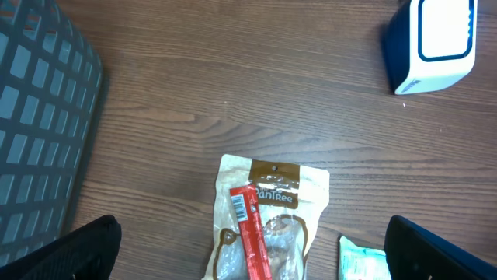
Can you tell me the distance from the gripper's fingers to the packet at (292, 185)?
Answer: ~0.255 m
Give the lateral move that would center the gripper on the red stick pack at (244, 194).
Answer: 0.007 m to the left
What is the remaining forward travel for the fingers to reach the red stick pack?
Answer: ~0.192 m
